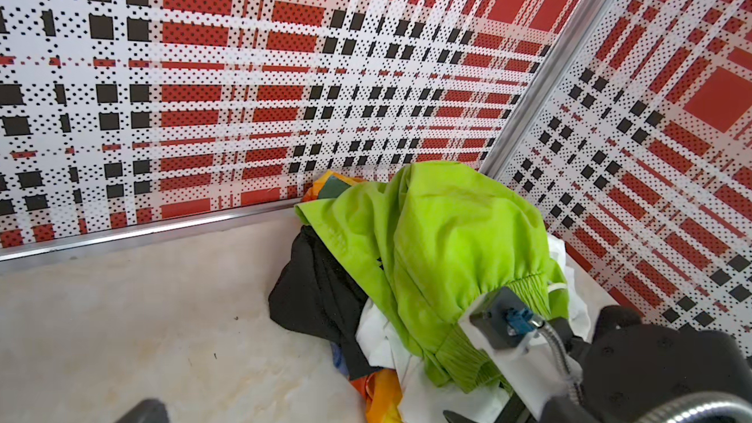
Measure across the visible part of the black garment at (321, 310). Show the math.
Real span: about 15.0 cm
Edges: (285, 265), (372, 372)
Apparent span = sqrt((372 - 285)^2 + (372 - 265)^2) = 138 px
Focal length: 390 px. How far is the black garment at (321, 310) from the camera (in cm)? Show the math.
Depth = focal length * real span / apparent span = 390 * 15.0 / 138 = 42.4 cm
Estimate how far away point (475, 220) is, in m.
0.43
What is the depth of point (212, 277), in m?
0.48
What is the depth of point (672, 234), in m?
0.67
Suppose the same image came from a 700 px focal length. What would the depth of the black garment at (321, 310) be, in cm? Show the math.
Depth = focal length * real span / apparent span = 700 * 15.0 / 138 = 76.1 cm
